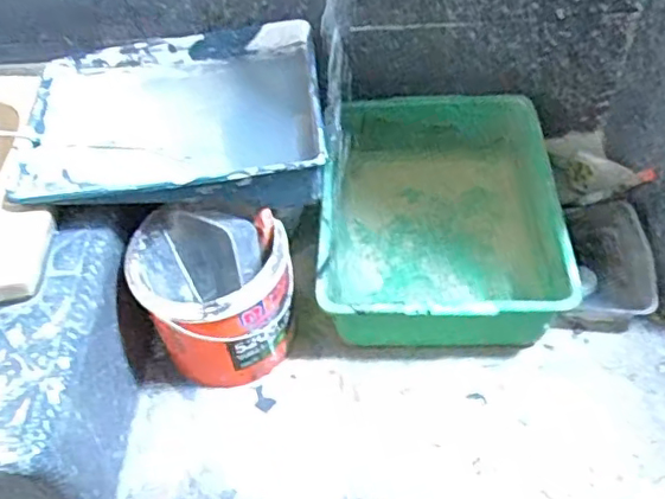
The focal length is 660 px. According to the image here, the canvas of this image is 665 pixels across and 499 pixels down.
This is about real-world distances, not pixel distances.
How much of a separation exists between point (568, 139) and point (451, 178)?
20.0 centimetres

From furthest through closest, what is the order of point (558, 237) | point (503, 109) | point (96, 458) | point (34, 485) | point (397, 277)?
point (503, 109) > point (397, 277) > point (558, 237) > point (96, 458) > point (34, 485)

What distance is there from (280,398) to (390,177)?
393 mm

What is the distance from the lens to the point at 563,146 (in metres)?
1.07

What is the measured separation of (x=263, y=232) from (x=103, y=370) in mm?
240

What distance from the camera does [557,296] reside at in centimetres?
76.6

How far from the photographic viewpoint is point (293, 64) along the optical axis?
35.10 inches

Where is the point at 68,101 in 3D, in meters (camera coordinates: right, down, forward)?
(-0.346, -0.194, 0.850)

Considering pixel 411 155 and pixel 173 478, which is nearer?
pixel 173 478

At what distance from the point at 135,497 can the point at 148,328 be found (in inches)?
8.82

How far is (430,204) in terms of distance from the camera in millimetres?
1013

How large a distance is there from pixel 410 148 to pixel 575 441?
483mm

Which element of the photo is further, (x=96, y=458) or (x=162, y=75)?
(x=162, y=75)

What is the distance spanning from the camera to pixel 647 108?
2.983 feet

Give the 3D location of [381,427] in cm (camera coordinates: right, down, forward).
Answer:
(5.9, 21.7, 81.1)

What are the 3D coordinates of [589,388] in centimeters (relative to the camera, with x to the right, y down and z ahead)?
(31.2, 16.9, 81.9)

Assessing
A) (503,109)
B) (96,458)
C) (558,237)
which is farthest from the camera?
(503,109)

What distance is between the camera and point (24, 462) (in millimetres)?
606

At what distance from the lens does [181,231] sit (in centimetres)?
83.4

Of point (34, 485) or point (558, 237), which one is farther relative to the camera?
point (558, 237)

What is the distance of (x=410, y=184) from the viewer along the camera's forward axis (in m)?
1.03

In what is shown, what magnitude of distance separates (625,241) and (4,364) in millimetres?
777

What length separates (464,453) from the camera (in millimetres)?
779
